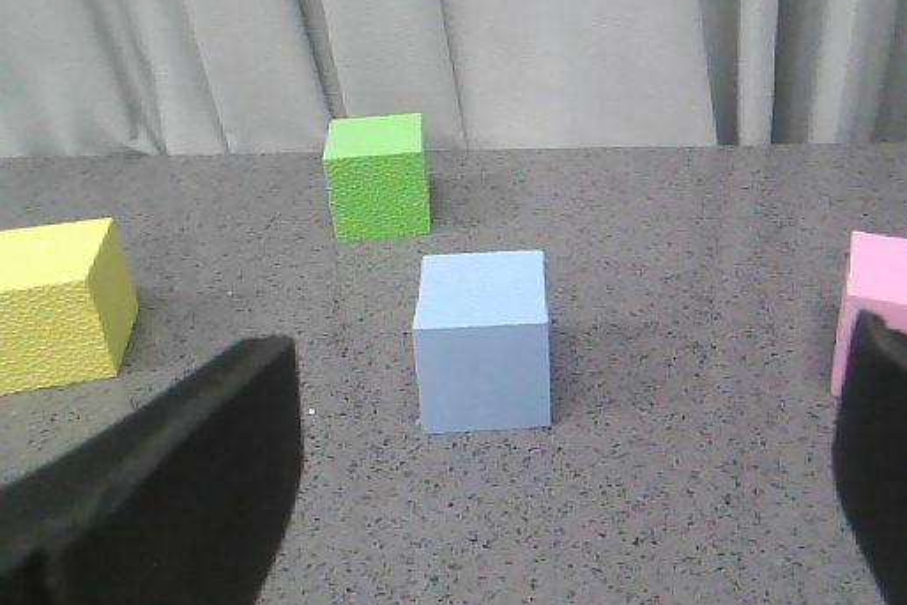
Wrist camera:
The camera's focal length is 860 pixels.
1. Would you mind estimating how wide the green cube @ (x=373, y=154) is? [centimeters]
5.9 centimeters
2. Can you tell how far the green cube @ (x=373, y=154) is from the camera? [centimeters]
53.4 centimeters
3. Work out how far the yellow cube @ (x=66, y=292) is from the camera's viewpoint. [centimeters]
42.0 centimeters
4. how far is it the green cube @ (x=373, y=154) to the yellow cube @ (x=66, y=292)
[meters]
0.181 meters
